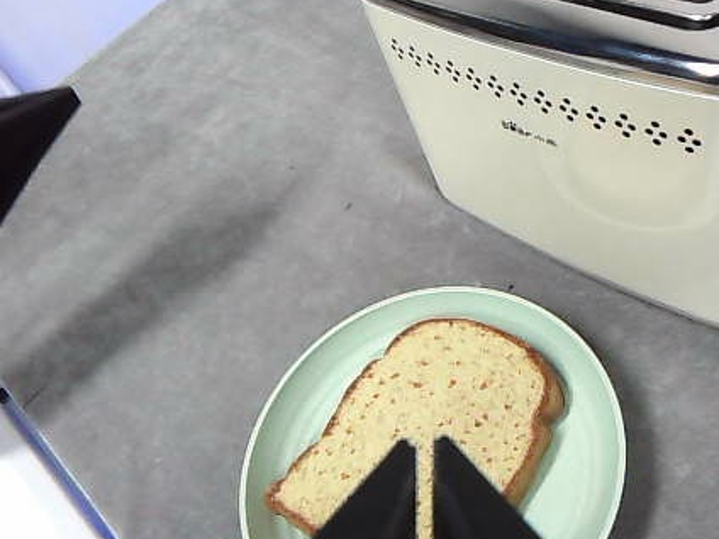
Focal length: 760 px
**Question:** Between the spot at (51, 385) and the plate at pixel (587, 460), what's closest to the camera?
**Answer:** The plate at pixel (587, 460).

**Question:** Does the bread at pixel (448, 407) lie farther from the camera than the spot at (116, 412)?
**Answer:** No.

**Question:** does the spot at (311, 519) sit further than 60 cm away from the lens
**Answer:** No.

